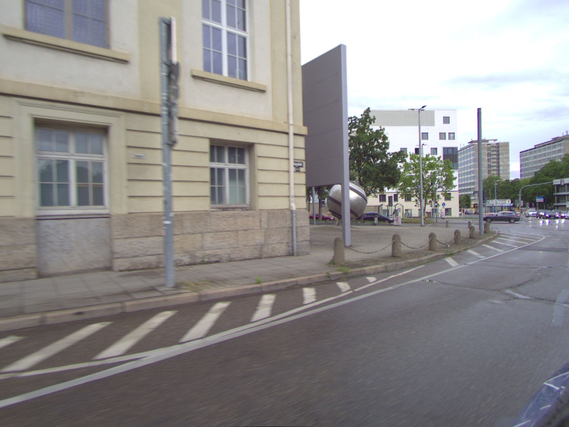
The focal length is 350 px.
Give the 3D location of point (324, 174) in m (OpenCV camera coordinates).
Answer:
(1.72, -1.65, 15.46)

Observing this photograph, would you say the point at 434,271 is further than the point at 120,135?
Yes

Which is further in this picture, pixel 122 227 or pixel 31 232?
pixel 122 227

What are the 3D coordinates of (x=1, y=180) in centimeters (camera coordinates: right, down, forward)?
(-568, -64, 687)

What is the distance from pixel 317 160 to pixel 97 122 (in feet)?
31.8

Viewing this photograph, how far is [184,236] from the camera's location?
909 cm

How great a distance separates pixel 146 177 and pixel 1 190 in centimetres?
287

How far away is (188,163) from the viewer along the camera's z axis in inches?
365

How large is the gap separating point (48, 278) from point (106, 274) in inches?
43.8

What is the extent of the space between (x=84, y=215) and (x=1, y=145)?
207 cm

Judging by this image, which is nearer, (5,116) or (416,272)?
(5,116)

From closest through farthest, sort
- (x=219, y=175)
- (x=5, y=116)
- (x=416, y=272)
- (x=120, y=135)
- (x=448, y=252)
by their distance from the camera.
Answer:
(x=5, y=116)
(x=120, y=135)
(x=416, y=272)
(x=219, y=175)
(x=448, y=252)

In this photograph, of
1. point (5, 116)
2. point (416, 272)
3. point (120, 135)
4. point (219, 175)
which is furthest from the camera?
point (219, 175)

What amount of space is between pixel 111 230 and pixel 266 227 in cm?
430

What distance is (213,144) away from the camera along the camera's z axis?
10186 mm

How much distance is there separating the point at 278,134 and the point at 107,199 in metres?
5.28

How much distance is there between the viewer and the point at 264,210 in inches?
421

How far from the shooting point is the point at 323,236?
824 inches

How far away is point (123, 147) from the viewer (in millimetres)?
8256

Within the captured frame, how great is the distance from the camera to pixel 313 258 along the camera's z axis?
10.6 meters

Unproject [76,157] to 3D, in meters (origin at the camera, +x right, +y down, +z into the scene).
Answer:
(-4.83, -1.25, 8.01)

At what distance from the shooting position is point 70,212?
7927 millimetres

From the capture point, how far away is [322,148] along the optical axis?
1548 cm
